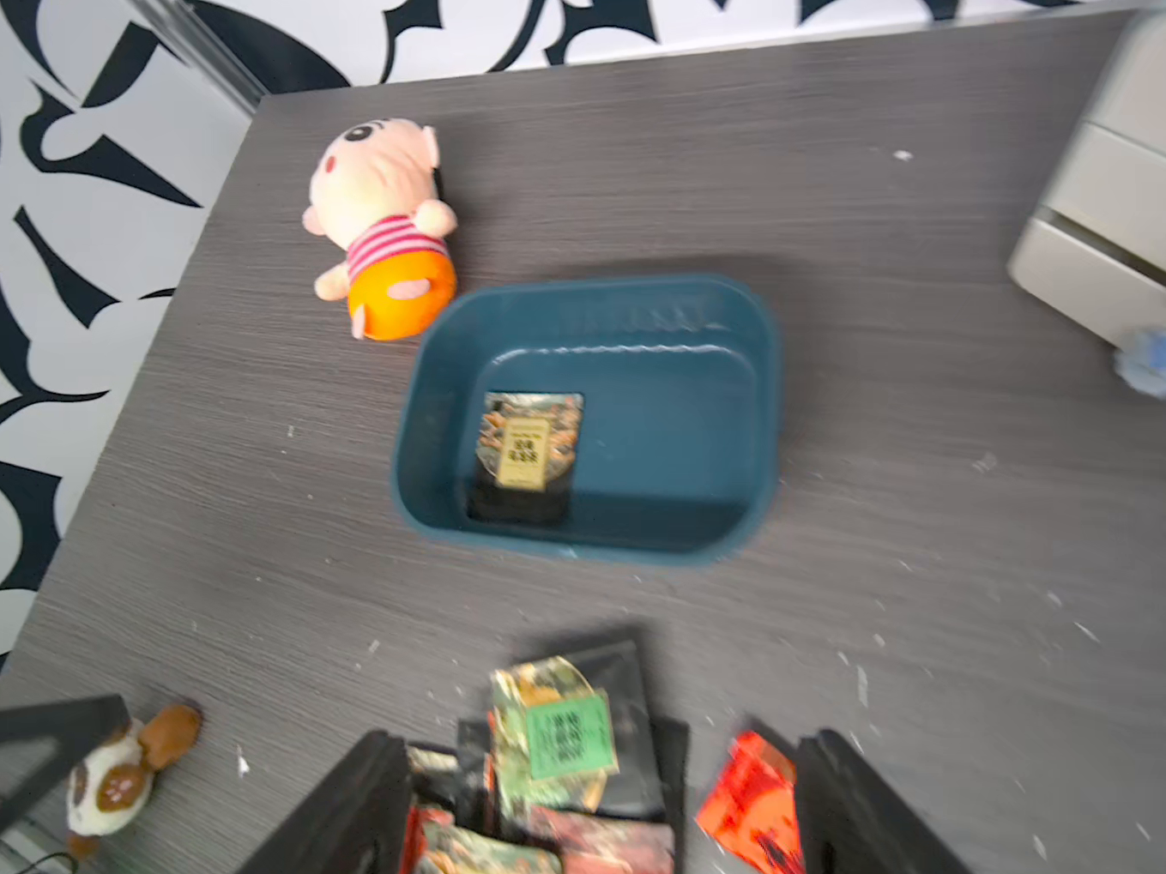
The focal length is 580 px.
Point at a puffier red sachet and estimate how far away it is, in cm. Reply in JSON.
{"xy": [746, 815], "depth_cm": 30.2}
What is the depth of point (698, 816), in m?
0.31
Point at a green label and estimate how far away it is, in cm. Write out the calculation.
Location: (569, 729)
Edge pixels: (528, 741), (611, 731)
Span in pixels = sqrt((611 - 528)^2 + (741 - 731)^2) = 84 px
True span: about 4.9 cm
Depth = focal length * true span / span in pixels = 580 * 4.9 / 84 = 33.8 cm
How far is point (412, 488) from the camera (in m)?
0.38
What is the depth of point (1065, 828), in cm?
26.8
